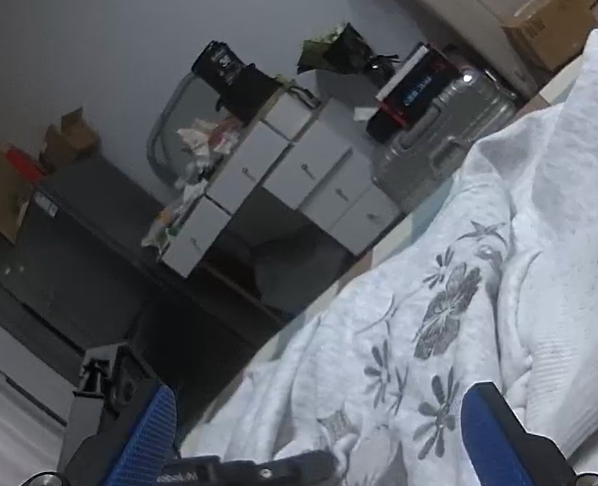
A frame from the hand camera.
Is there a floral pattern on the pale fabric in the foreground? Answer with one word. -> Yes
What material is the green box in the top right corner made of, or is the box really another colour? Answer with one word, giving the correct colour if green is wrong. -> Brown
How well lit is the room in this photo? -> The room is rather dim, especially in the background.
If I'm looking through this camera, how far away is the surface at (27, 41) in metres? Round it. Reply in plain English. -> The distance between the lens and the surface at (27, 41) is 2.2 metres.
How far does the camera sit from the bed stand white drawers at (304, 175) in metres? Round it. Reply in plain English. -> Measured from the camera, the bed stand white drawers at (304, 175) is 1.8 metres away.
